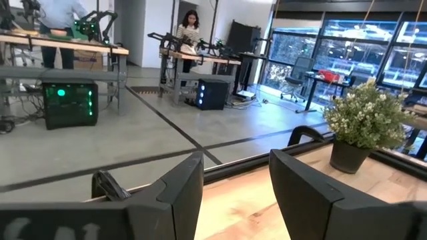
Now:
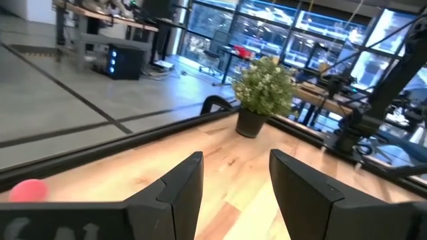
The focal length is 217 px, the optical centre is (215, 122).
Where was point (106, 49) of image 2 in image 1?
[196, 83]
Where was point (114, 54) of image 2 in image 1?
[203, 88]
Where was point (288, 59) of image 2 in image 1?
[388, 78]
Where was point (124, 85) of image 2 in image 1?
[210, 115]
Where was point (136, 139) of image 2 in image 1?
[230, 169]
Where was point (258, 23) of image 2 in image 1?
[346, 43]
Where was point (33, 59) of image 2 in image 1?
[144, 96]
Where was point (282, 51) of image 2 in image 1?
[379, 70]
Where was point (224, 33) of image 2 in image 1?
[307, 58]
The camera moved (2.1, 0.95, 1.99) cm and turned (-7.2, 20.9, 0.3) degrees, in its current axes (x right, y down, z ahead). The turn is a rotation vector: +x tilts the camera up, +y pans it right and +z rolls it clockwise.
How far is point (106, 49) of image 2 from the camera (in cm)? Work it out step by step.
In image 1: (196, 83)
Lens distortion: small
With the camera's turn undone = (196, 83) rotated by (7.2, -20.9, -0.3) degrees = (107, 48)
Parallax in x = 107 - 106 = 1 px, too small to triangulate
Estimated depth ≈ 317.7 cm
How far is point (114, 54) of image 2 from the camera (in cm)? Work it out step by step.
In image 1: (203, 88)
Lens distortion: small
With the camera's turn undone = (203, 88) rotated by (7.2, -20.9, -0.3) degrees = (116, 55)
Parallax in x = 116 - 114 = 2 px, too small to triangulate
Estimated depth ≈ 301.6 cm
